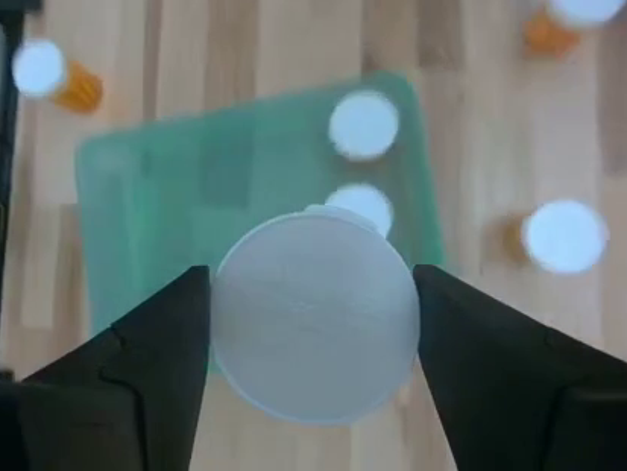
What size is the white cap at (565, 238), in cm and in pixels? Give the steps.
True span ~ 4.4 cm
Edge pixels: (565, 201), (565, 274)
Span in pixels = 274 - 201 = 73 px
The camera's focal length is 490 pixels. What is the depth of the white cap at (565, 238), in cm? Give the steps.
Distance from the camera = focal length * true span / span in pixels = 490 * 4.4 / 73 = 29.5 cm
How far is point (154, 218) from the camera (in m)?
0.425
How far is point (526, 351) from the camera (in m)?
0.066
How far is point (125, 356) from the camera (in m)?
0.065
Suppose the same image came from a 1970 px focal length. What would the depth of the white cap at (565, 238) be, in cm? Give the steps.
Distance from the camera = focal length * true span / span in pixels = 1970 * 4.4 / 73 = 118.7 cm
